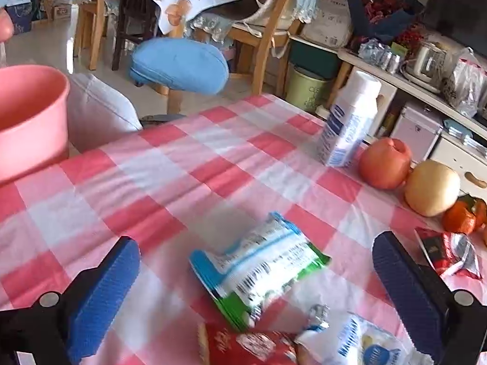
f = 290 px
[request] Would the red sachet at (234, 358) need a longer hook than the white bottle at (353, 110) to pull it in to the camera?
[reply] No
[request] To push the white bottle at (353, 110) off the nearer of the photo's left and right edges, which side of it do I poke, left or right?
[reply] Left
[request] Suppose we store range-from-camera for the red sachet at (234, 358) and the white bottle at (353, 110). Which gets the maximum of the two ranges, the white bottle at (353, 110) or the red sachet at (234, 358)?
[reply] The white bottle
